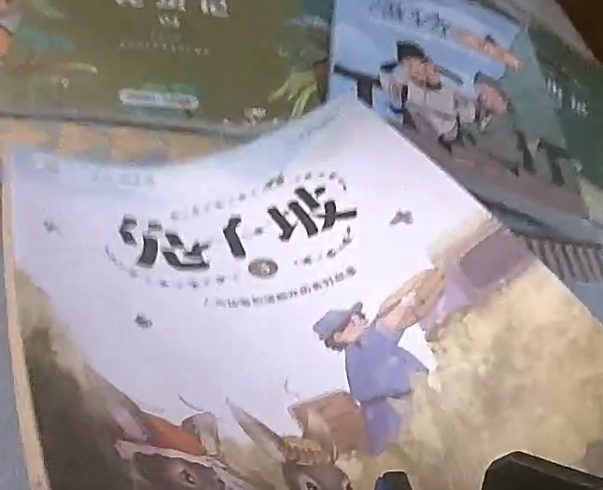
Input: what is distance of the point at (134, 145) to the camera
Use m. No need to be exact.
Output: Depth: 0.25 m.
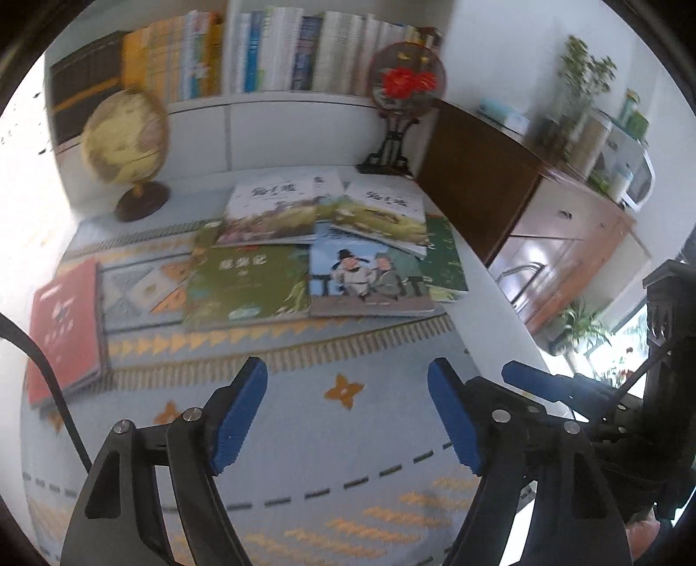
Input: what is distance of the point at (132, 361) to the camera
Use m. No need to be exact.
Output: Depth: 0.24 m.
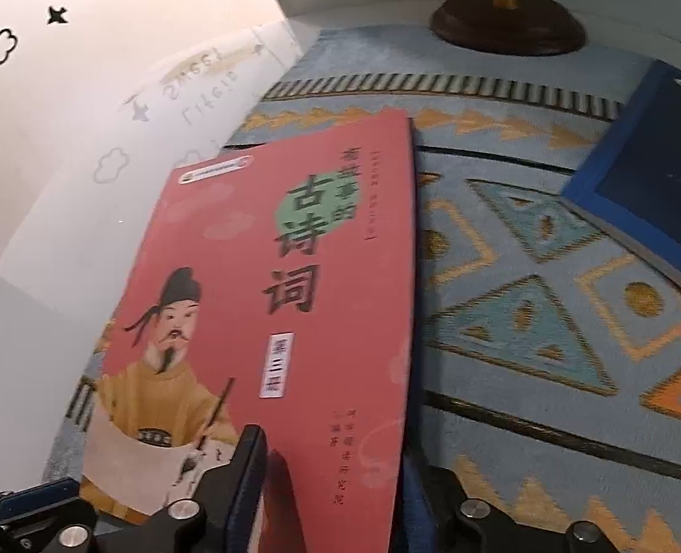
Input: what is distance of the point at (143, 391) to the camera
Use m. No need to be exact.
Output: Depth: 0.16 m.
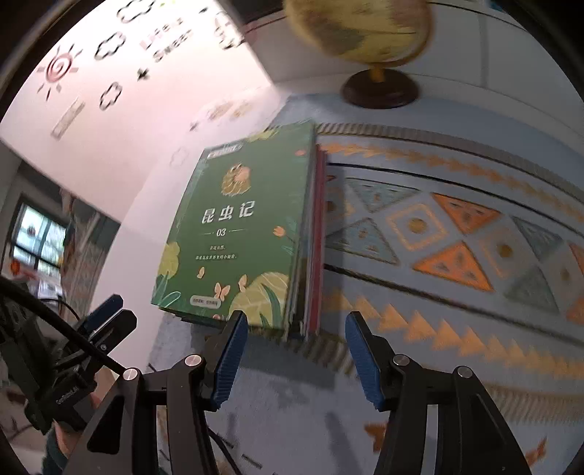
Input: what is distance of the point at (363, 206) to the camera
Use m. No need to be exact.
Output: Depth: 0.22 m.
